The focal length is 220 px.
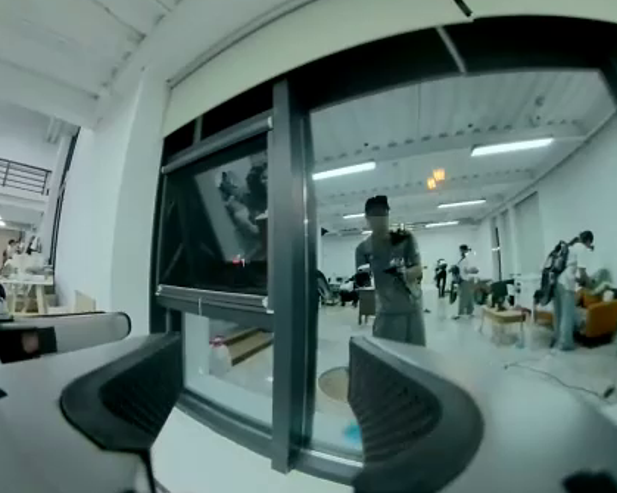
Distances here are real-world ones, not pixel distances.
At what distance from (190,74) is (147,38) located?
17.81 inches

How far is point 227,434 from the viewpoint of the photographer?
0.826 m

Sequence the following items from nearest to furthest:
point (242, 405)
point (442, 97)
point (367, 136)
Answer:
point (242, 405)
point (442, 97)
point (367, 136)

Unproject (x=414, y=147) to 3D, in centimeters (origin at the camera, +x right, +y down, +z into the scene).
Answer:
(146.2, -129.0, 278.2)

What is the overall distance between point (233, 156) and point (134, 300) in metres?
0.964

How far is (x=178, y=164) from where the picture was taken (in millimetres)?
1092

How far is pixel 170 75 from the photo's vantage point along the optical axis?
1.072 metres

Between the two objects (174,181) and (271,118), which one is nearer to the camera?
(271,118)

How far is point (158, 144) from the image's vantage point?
111.3cm

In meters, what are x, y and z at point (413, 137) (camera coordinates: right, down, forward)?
(1.383, -1.361, 2.625)

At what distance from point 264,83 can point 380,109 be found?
5.666 ft

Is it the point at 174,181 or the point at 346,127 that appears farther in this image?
the point at 346,127

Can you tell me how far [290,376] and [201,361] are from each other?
963 mm

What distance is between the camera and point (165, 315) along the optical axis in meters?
1.127

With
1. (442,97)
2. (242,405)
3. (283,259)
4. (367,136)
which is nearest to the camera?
(283,259)

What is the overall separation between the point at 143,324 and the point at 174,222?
24.77 inches

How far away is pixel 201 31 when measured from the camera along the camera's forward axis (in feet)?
2.847

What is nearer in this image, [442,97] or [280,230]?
[280,230]

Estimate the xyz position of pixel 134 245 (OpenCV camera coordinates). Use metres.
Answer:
(-0.951, 0.003, 0.994)

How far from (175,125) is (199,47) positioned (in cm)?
52.4

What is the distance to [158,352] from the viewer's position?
0.222 ft

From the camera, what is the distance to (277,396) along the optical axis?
2.339 ft

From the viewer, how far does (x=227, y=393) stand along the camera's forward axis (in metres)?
1.163
